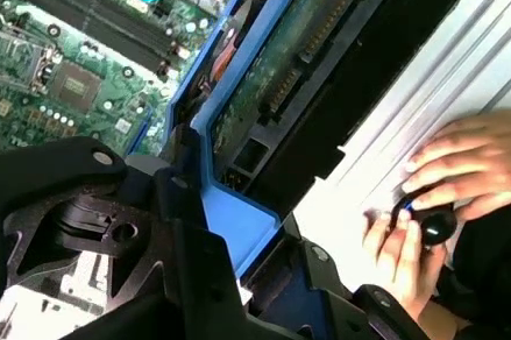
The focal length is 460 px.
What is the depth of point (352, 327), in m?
0.10
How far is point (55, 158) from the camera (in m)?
0.10
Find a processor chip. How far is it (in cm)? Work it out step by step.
Position in the image: (76, 85)
Edges: (55, 77), (95, 96)
Size in the image = √((95 - 55)² + (96 - 77)²) = 44 px
True size ≈ 4.0 cm
Distance from the camera = focal length × true size / size in the image = 460 × 4.0 / 44 = 41.8 cm
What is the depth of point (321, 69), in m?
0.12
